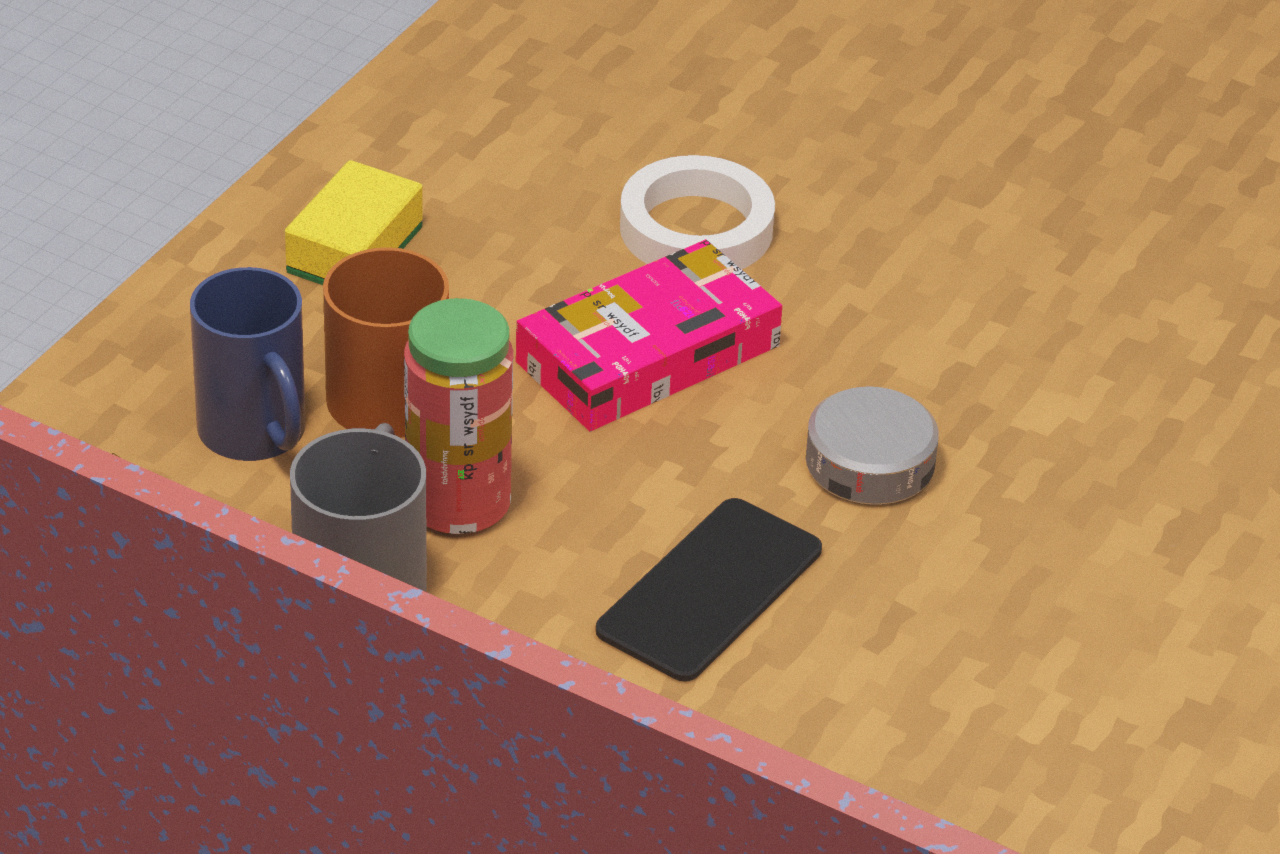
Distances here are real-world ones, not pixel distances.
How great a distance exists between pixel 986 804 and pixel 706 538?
0.272 metres

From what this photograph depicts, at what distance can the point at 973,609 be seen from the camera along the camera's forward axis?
2335 mm

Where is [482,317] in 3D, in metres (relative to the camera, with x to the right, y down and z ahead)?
(-0.098, -0.068, 2.301)

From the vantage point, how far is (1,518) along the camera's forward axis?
184.9cm

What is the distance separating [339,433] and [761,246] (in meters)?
0.418

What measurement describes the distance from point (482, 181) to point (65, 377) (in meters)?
0.353

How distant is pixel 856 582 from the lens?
2349 mm

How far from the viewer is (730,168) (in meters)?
2.630

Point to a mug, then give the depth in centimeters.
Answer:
(363, 500), 233.6 centimeters

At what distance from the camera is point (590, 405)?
2.432 metres

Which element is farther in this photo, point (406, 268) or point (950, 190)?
point (950, 190)

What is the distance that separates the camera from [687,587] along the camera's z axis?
7.639 feet

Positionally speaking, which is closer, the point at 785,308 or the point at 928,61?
the point at 785,308

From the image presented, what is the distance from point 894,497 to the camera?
7.867 ft

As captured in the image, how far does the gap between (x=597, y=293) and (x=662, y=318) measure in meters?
0.050

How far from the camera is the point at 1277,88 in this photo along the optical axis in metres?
2.767

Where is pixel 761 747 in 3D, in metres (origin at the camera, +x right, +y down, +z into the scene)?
(0.055, 0.145, 1.673)

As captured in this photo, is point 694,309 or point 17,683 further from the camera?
point 694,309
